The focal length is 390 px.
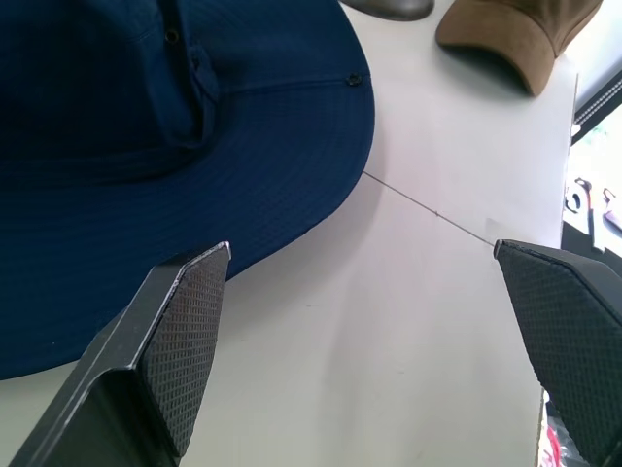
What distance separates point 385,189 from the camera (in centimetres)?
24.6

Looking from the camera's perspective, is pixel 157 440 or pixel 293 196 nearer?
pixel 157 440

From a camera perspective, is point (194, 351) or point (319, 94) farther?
point (319, 94)

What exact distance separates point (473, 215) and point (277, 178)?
14.8cm

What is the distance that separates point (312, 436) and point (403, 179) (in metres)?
0.167

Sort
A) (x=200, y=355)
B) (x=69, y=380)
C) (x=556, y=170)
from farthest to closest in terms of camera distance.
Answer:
1. (x=556, y=170)
2. (x=200, y=355)
3. (x=69, y=380)

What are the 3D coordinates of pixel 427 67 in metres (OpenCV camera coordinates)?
(0.113, -0.154, 0.356)

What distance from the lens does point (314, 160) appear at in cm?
21.8

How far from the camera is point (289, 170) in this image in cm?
21.0

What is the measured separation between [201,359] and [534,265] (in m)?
0.075

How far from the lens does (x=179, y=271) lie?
74 mm

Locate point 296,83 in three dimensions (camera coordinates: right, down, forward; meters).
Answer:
(-0.006, -0.093, 0.237)

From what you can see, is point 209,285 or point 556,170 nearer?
point 209,285

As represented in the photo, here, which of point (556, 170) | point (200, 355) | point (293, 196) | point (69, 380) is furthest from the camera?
point (556, 170)

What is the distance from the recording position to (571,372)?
2.80 inches

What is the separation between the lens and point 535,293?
0.277 feet

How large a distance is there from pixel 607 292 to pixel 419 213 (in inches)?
7.30

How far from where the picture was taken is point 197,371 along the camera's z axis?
0.251ft

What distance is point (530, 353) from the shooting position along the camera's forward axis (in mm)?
86

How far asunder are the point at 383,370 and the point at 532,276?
11.7cm

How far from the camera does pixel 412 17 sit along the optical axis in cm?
39.5

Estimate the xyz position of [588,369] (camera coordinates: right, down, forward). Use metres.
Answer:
(0.050, 0.024, 0.067)
